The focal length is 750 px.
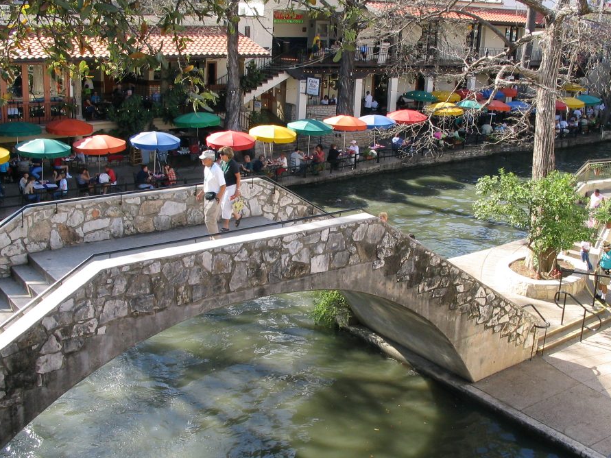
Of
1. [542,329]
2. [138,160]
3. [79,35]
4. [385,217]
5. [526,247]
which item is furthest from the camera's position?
[138,160]

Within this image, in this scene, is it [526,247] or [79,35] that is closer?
[79,35]

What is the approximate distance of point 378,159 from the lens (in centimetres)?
3133

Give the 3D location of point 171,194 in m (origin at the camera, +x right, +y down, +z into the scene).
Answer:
(-2.20, -0.57, 12.36)

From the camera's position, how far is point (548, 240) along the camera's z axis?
1588 cm

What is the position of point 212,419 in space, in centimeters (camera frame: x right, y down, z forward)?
(-154, 315, 1246)

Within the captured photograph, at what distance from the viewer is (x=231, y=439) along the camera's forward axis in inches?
471

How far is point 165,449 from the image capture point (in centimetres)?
1154

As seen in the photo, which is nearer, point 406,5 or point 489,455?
point 489,455

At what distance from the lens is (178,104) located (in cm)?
2881

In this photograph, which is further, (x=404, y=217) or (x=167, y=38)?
(x=167, y=38)

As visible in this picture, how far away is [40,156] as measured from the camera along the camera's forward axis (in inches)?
864

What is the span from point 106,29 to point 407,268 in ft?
18.6

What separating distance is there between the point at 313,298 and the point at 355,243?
21.0 feet

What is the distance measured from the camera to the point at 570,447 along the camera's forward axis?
1175 centimetres

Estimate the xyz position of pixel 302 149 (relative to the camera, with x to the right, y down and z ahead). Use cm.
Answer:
(-15, -347, 3267)

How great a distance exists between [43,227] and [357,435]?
5.99m

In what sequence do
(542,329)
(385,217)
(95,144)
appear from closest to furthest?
(385,217) < (542,329) < (95,144)

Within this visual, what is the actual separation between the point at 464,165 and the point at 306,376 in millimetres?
21739

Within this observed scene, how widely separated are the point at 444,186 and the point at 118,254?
20.9 m

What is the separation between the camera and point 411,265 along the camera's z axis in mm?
11792

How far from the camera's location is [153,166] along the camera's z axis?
27854 millimetres

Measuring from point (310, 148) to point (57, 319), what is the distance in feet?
84.2
